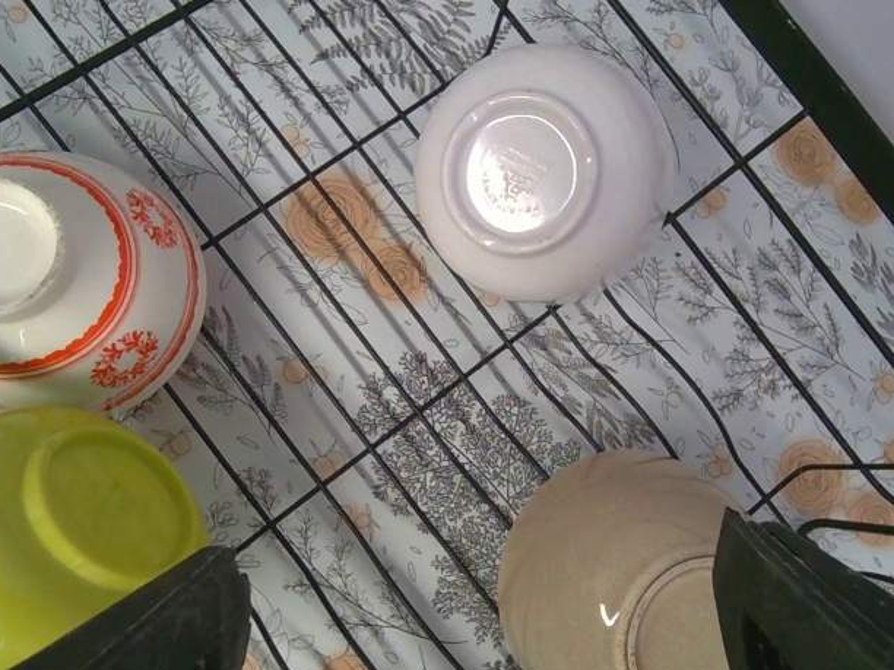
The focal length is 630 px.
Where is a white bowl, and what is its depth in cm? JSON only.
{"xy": [547, 164], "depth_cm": 23.2}
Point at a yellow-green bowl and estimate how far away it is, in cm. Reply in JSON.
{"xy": [18, 521], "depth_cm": 17.1}
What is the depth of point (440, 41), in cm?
33.0
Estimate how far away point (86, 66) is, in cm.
29.3
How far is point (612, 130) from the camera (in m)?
0.229
